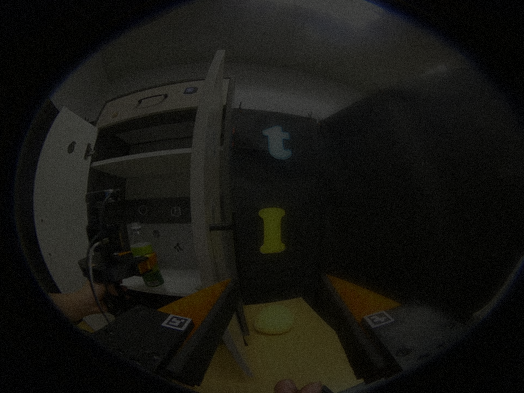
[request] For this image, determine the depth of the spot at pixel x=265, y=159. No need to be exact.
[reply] Approximately 119 cm.
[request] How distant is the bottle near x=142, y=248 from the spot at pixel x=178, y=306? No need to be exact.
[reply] Approximately 37 cm.
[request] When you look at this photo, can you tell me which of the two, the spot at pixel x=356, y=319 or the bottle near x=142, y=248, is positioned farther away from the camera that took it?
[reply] The bottle near x=142, y=248.
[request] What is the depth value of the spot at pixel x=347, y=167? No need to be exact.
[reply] Approximately 103 cm.
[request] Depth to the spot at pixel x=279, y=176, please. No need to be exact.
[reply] Approximately 120 cm.
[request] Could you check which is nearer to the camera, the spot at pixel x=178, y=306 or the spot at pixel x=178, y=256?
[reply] The spot at pixel x=178, y=306.
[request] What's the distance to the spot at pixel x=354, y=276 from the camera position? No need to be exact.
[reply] Approximately 87 cm.
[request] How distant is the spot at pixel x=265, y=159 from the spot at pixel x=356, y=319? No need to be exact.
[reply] Approximately 118 cm.
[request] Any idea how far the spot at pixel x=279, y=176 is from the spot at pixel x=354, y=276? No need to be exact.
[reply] Approximately 91 cm.
